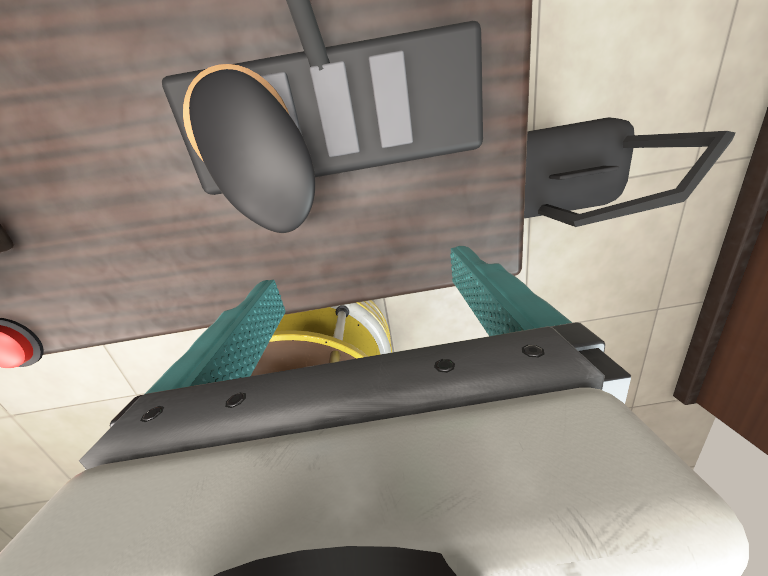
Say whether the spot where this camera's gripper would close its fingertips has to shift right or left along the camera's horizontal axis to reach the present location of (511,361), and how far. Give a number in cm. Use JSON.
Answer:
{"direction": "right", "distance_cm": 4.1}

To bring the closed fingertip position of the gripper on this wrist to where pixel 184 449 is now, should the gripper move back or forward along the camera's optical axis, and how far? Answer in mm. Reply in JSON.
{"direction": "back", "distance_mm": 125}

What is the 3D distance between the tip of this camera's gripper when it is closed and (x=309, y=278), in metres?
0.188

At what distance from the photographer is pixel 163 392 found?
77mm

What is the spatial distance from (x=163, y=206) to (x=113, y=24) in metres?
0.154

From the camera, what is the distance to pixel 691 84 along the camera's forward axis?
0.952m

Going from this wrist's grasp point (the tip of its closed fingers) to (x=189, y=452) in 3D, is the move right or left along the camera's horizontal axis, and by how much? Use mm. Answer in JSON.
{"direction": "left", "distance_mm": 27}

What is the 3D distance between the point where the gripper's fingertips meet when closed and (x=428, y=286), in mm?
196

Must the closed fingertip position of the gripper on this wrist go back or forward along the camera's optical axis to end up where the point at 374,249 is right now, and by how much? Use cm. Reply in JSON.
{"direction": "forward", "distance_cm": 16.0}

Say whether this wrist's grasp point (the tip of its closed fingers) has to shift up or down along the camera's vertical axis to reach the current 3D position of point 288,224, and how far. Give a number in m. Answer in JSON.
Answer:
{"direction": "up", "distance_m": 0.053}

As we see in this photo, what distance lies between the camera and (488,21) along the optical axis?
26.5 centimetres

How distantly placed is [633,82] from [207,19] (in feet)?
4.137

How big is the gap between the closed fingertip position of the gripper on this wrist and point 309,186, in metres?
0.117

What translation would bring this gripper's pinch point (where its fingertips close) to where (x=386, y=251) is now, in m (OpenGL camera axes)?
(0.015, 0.039, -0.162)

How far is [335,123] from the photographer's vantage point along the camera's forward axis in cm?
25.8

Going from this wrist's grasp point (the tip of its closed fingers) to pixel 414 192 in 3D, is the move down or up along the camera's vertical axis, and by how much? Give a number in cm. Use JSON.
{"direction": "up", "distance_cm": 10.1}

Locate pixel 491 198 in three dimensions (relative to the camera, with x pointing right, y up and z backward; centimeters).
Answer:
(12.2, 10.2, -32.9)

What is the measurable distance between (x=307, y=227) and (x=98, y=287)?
0.263 m

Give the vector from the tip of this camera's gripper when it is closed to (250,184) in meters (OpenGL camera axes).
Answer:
(-0.100, 0.083, -0.059)

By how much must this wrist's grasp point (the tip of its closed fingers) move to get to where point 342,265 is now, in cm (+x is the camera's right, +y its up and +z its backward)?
(-3.8, 2.3, -16.6)
